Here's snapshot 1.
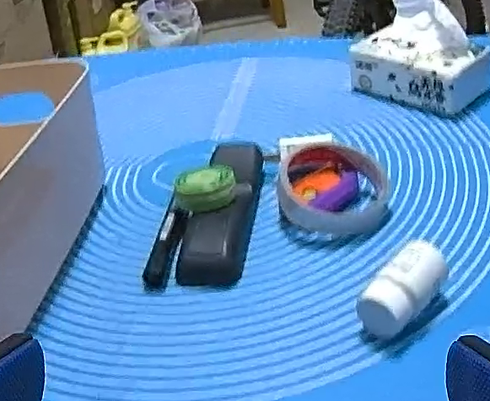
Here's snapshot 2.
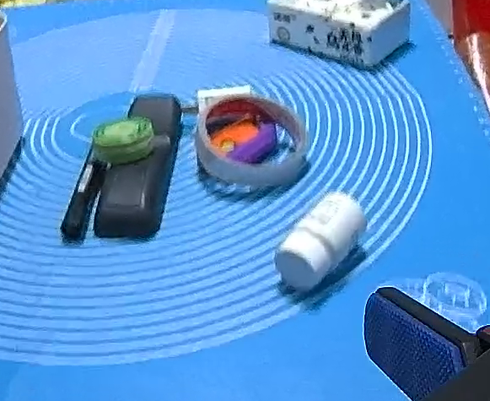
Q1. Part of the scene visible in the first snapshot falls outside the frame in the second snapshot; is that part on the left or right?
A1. Left

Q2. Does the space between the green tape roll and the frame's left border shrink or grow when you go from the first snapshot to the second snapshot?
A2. Shrink

